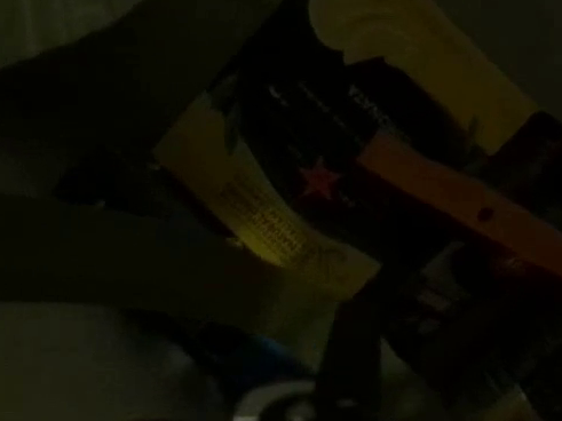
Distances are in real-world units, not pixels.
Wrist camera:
What's the spatial distance between the point at (511, 251) and the point at (275, 200)?
12.1 cm
Which lies at a shorter distance from the camera: the point at (382, 141) or the point at (363, 414)?
the point at (363, 414)
Camera-to-point at (511, 251) range?
41.6 cm
Let me know the depth of the point at (275, 200).
41.1 cm
Judge whether the point at (376, 55) lies more than 95 cm away from the camera.
no
Looking at this photo, what's the depth of the point at (508, 188)?
40.2 cm
Does the point at (460, 180) fall at a range of less than 52 cm from the camera?
yes
How far off is the point at (376, 55) from the point at (508, 188)?
9.1 cm
